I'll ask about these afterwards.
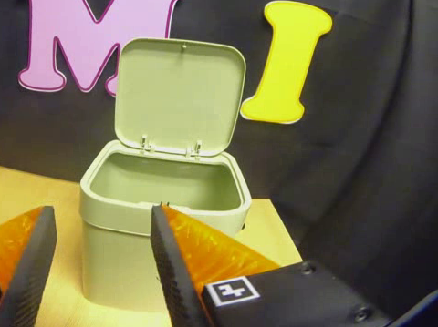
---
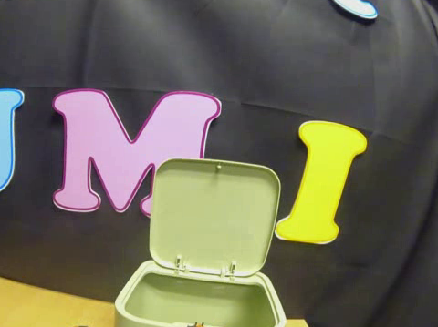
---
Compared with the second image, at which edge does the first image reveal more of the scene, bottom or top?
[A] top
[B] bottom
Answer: [B] bottom
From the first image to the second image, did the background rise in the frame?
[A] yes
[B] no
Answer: [B] no
